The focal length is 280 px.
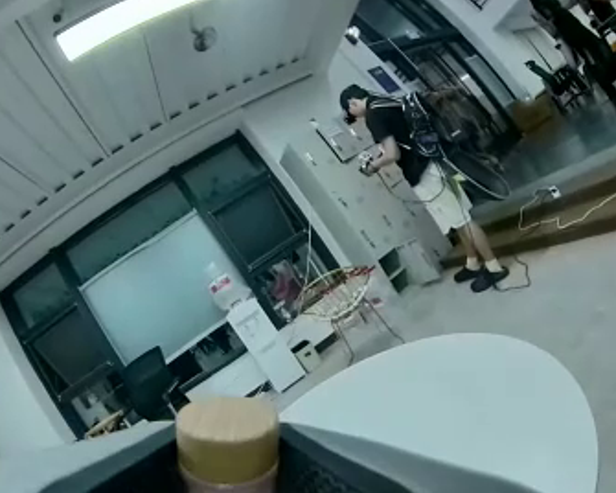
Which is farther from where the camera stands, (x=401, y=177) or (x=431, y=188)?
(x=401, y=177)

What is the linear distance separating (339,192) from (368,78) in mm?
2167

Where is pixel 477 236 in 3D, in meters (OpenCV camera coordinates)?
(1.201, -0.094, 1.940)

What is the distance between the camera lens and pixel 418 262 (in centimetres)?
257.3

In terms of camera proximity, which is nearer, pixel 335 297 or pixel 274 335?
pixel 274 335

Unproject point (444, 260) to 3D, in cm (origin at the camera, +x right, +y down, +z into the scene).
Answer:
(130.7, 10.7, 267.0)

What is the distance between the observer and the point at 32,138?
1.467m

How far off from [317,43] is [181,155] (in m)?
2.048

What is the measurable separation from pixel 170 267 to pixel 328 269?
1769 mm

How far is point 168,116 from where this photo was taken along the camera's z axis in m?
2.578

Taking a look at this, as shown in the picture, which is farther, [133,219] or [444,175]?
[133,219]

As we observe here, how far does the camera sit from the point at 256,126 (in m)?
3.005

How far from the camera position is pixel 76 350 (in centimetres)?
217.2

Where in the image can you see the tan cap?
(228, 444)

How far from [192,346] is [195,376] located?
314mm

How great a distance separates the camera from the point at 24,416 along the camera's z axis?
1.537 m

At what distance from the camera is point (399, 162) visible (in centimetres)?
188.1

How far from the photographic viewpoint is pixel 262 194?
317.7 cm
